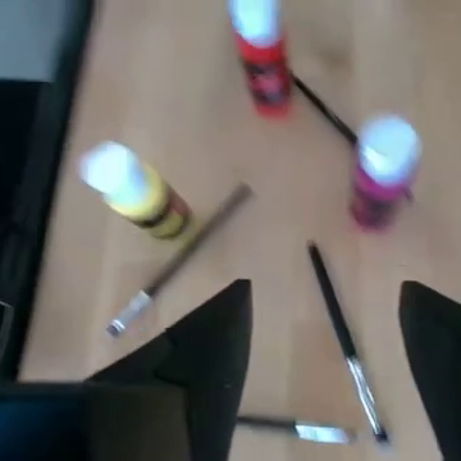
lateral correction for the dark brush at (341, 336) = right
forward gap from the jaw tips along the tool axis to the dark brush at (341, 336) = 5.2 inches
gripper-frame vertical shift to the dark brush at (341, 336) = 4.1 inches down
